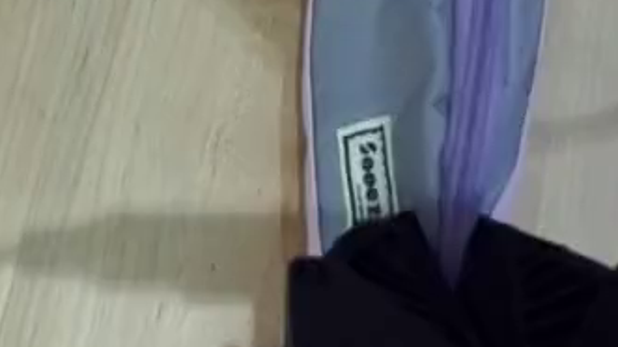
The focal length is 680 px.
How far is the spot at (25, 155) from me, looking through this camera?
26.6 cm.

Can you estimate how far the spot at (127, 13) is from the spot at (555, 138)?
18.4 cm.

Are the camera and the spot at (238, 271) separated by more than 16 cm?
Yes.

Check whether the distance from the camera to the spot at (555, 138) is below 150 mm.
No.

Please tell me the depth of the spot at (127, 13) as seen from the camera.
28.0 cm.

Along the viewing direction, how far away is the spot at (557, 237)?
27.8 cm.

